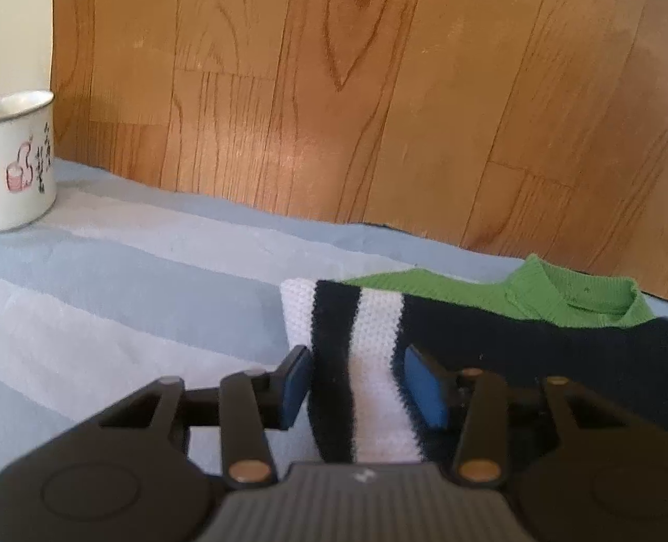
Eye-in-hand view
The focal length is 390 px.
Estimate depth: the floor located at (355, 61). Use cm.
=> 25 cm
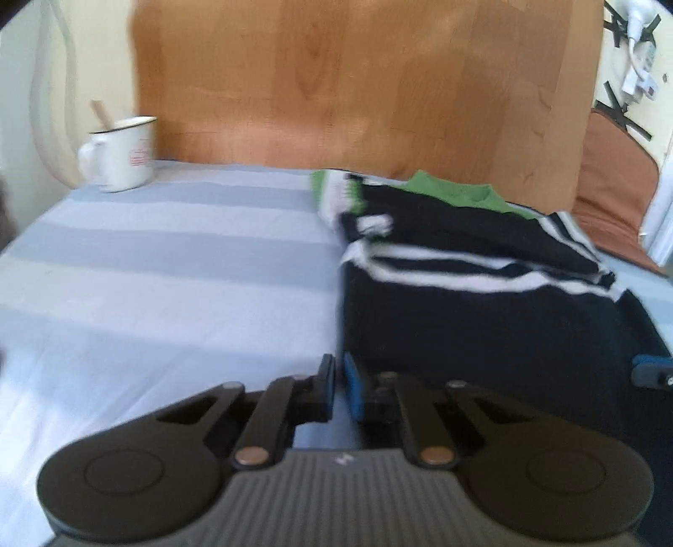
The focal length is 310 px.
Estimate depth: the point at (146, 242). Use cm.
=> 22 cm
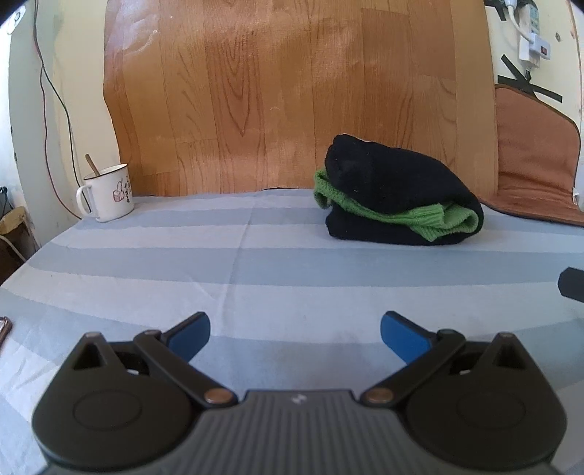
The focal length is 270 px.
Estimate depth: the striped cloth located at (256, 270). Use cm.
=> 24 cm
